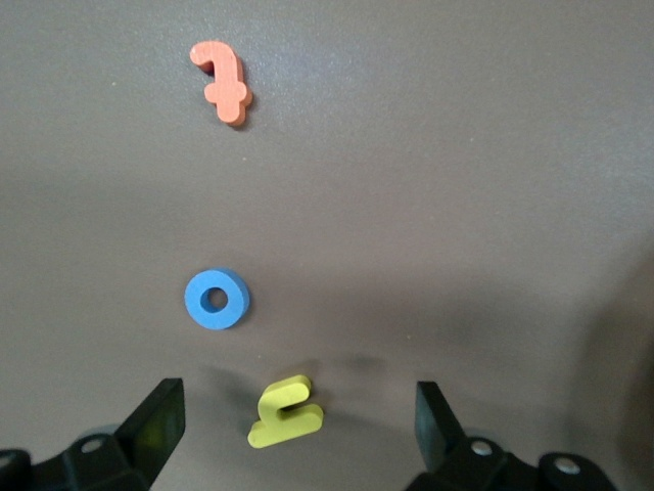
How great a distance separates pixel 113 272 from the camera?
17.1 centimetres

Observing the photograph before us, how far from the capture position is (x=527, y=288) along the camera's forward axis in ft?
0.520

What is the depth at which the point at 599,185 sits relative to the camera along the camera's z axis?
151mm

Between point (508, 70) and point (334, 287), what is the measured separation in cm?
10.8

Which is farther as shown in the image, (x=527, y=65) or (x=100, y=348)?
(x=100, y=348)

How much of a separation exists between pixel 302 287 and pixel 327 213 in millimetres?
33

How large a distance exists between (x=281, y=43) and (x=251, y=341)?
0.122 metres

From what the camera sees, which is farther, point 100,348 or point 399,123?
point 100,348

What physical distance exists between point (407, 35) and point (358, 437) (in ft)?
0.546

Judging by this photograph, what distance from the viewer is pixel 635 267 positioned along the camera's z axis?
15.4 cm

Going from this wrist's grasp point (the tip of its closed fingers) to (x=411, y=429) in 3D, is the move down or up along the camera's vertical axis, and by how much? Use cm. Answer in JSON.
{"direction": "down", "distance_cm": 1.9}

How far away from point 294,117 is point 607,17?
0.121m

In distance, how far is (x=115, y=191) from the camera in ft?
0.545

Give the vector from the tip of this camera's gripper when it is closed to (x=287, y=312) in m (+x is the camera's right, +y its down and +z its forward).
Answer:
(-0.007, -0.032, 0.004)

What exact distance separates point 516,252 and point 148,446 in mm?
148

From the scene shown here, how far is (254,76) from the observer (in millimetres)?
156

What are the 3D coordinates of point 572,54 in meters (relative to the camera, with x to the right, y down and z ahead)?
(0.091, -0.072, 0.146)

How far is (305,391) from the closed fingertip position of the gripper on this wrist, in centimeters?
0.1

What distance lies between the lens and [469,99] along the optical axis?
0.151 metres

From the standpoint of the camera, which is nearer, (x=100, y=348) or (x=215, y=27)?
(x=215, y=27)

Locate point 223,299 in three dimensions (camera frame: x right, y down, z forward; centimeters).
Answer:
(-4.5, 2.2, 16.8)

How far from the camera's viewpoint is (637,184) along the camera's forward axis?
0.150 meters

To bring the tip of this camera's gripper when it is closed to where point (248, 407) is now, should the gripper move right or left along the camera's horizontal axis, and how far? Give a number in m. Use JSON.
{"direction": "left", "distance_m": 0.025}

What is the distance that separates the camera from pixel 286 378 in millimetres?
171

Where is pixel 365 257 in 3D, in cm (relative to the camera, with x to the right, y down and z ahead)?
(1.5, 0.4, 16.2)
